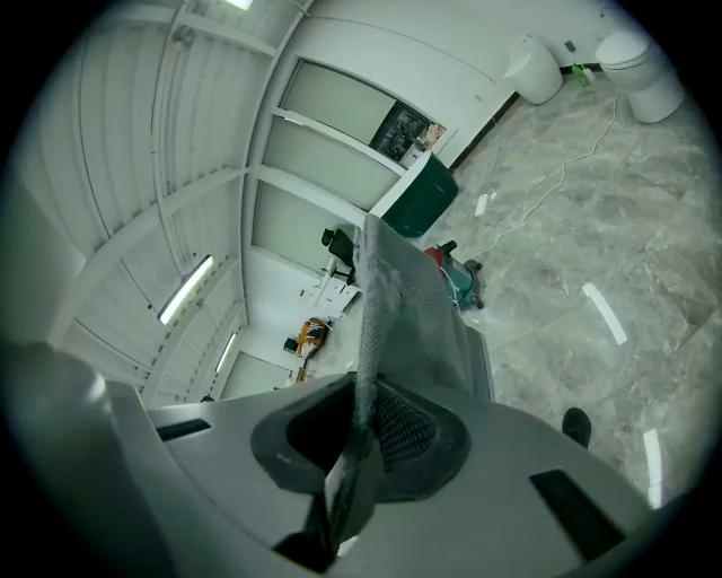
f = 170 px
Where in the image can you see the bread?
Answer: can't see any bread
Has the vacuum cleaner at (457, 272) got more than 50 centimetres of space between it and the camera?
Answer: yes
